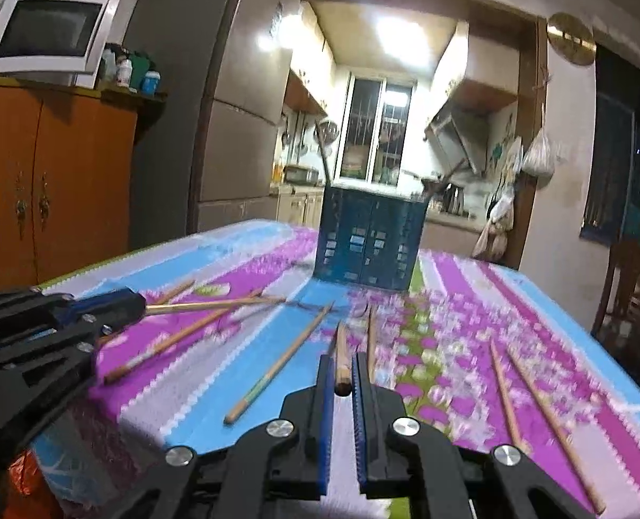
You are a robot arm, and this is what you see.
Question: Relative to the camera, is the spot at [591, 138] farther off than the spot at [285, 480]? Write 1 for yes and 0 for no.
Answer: 1

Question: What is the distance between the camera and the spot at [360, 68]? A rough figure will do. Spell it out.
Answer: three hundred forty-three centimetres

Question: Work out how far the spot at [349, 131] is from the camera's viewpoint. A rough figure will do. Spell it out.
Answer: three hundred sixty-six centimetres

